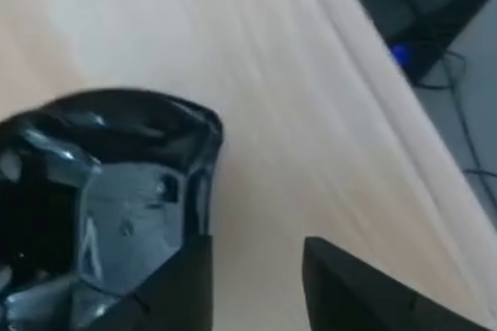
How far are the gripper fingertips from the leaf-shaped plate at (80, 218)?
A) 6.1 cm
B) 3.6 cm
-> A
